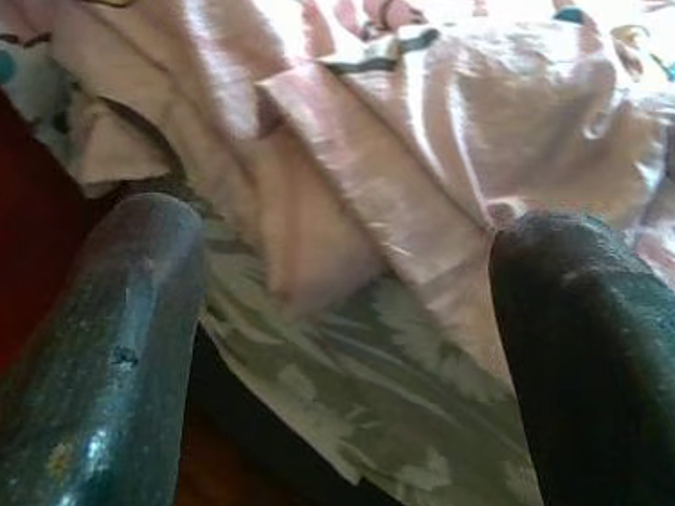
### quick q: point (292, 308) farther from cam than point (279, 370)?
No

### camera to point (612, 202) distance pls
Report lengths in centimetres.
40.3

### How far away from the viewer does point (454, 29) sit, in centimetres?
46.1

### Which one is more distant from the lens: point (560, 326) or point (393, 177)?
point (393, 177)

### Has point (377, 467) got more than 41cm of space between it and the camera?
Yes

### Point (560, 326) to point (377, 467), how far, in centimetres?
53.0

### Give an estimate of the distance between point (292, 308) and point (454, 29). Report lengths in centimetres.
20.6

